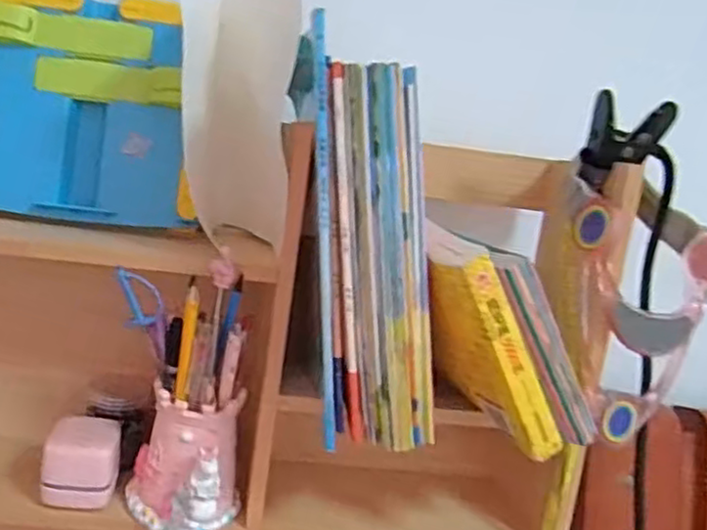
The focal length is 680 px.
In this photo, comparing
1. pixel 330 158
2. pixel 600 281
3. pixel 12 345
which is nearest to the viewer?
pixel 330 158

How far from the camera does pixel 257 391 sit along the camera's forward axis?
1.799ft

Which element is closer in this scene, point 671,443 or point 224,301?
point 224,301

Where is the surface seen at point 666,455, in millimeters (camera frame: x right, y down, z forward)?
(292, 180, 685)

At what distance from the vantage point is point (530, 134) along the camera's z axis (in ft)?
4.571

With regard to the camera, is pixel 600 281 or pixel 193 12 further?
pixel 600 281

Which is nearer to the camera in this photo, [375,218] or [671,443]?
[375,218]

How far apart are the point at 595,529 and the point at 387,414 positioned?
318 mm

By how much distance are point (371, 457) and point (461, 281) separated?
26.0 centimetres

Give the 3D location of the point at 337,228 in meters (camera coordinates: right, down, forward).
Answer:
(-0.011, -0.024, 0.449)

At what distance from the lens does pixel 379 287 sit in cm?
45.7

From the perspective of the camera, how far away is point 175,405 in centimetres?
51.4

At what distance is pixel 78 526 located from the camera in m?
0.518

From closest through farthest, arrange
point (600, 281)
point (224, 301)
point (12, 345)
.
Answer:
point (224, 301)
point (600, 281)
point (12, 345)

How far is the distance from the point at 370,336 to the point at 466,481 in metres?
0.234

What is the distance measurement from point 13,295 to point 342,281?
37.3 cm

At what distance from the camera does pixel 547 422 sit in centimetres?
49.6

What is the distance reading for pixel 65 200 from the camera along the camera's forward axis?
562mm

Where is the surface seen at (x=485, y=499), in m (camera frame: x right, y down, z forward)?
(0.114, 0.207, 0.620)

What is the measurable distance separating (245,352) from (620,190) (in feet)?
1.058

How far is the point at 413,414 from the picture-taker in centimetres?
47.9

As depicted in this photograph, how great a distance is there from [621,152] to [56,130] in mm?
468

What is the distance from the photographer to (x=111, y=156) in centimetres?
56.8
